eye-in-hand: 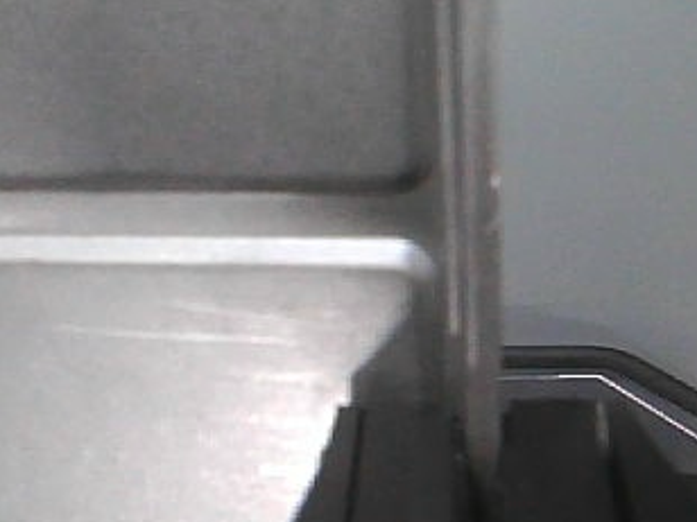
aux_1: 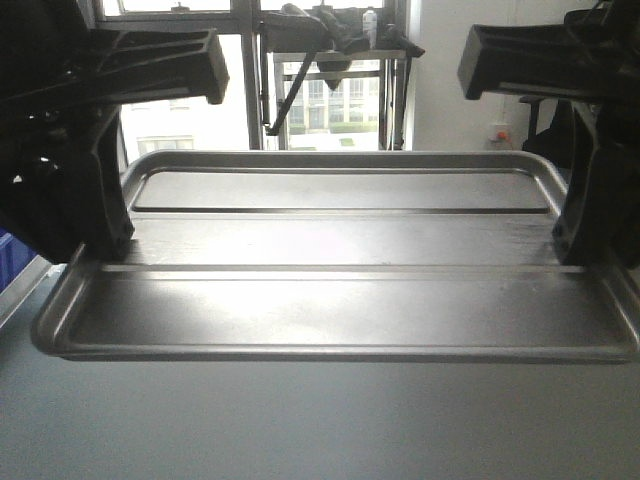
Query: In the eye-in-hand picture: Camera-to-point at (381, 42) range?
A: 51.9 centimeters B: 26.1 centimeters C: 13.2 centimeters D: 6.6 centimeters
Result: C: 13.2 centimeters
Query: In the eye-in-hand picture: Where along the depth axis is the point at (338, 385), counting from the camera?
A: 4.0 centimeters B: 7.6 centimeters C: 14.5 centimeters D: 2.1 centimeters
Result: C: 14.5 centimeters
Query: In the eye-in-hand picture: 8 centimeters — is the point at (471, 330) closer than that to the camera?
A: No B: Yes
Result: A: No
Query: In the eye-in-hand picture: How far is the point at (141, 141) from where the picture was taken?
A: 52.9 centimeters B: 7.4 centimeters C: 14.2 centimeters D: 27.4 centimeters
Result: C: 14.2 centimeters
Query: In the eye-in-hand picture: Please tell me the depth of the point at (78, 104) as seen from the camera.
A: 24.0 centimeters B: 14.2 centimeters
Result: B: 14.2 centimeters
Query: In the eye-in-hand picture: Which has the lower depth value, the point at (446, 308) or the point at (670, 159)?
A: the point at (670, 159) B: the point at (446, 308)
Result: B: the point at (446, 308)
